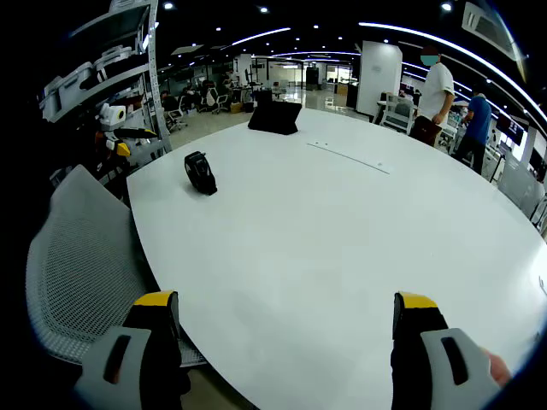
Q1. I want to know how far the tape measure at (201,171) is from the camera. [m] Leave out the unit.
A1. 0.370

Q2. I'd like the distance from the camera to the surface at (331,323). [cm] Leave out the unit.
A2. 19.2

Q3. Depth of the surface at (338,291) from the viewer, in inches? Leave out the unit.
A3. 8.9

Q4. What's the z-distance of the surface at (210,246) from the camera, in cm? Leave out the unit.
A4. 29.0

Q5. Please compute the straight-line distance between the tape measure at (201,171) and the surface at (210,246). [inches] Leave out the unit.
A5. 7.0

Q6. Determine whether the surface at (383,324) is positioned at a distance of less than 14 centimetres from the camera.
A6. No.

